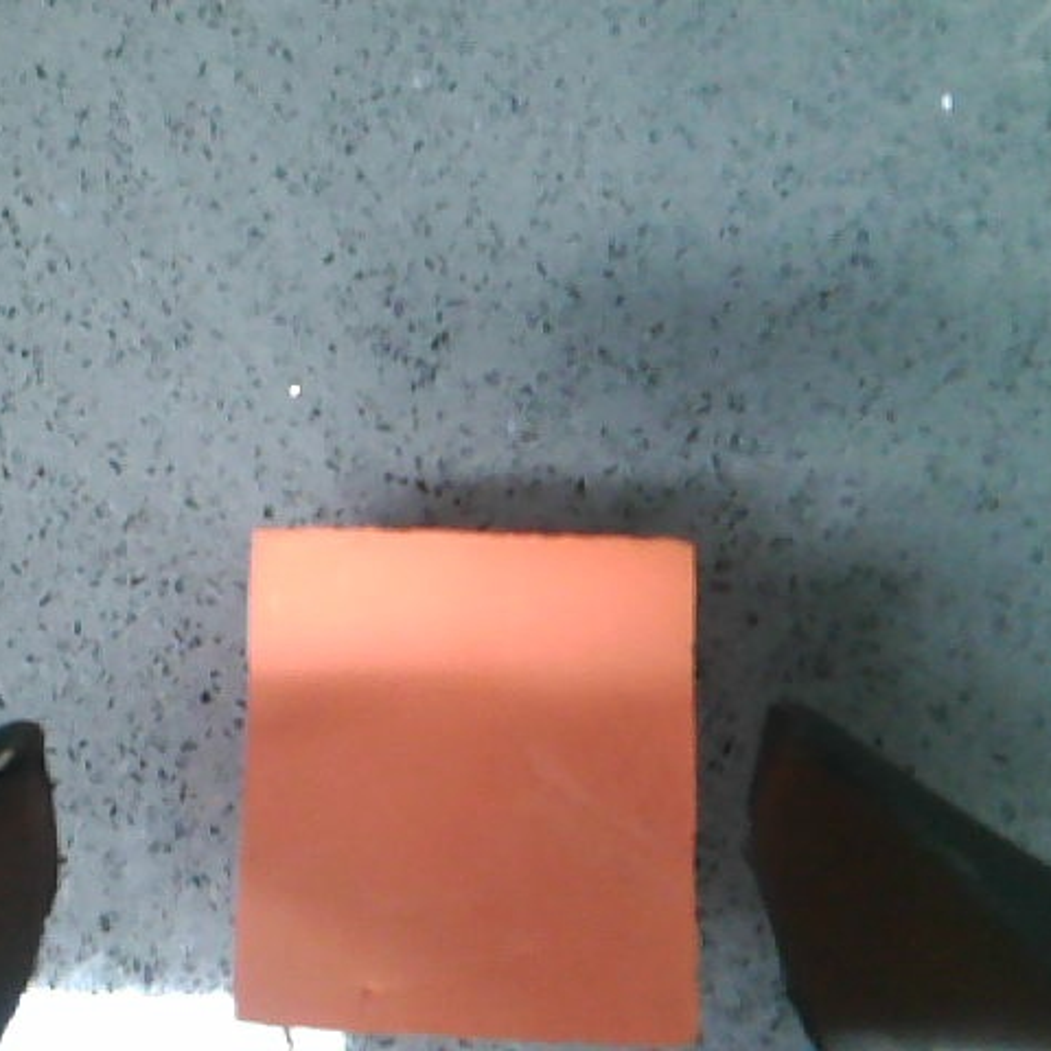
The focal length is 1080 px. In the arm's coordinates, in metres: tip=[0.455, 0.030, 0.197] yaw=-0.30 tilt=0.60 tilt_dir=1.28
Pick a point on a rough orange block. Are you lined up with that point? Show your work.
Rough orange block: at (467, 809)
Going straight down, the gripper lands at: (428, 791)
Error right in the picture ≈ 0.005 m
Error up in the picture ≈ -0.002 m
Picture right, in the arm's axes = (cos(yaw), sin(yaw)) = (cos(-0.30), sin(-0.30)) = (0.955, -0.296)
Picture up, in the arm's axes = (-sin(yaw), cos(yaw)) = (0.296, 0.955)
Move = error right × picture right + error up × picture up = 0.005 × (0.955, -0.296) + (-0.002) × (0.296, 0.955) = (0.004, -0.003) m
New position = tip + move = (0.455, 0.030) + (0.004, -0.003) = (0.459, 0.027) m
Length of the move = √(0.004² + (-0.003)²) = 0.005 m
Lined up (within 0.02 m)? 0.005 < 0.02, so yes
